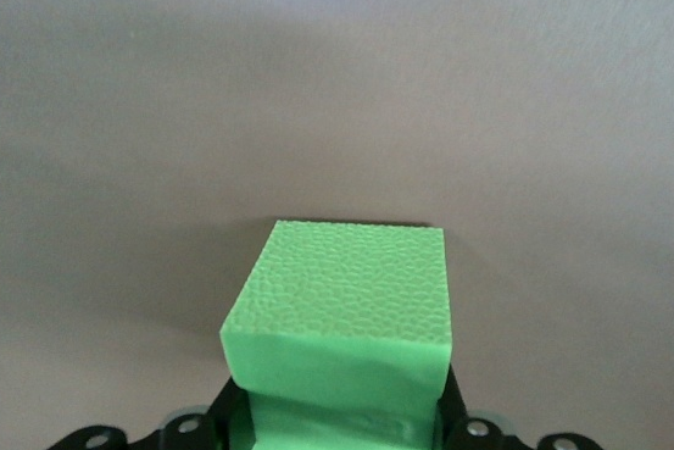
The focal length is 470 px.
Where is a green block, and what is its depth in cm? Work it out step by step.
Pixel: (335, 333)
Opposite edges: (224, 346), (449, 358)
Size in the image = sqrt((449 - 224)^2 + (358 - 346)^2) = 225 px
True size ≈ 5.5 cm
Depth = focal length * true size / size in the image = 470 * 5.5 / 225 = 11.5 cm
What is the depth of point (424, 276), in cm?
13.6
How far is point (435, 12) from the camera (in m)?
0.144
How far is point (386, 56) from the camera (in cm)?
14.9
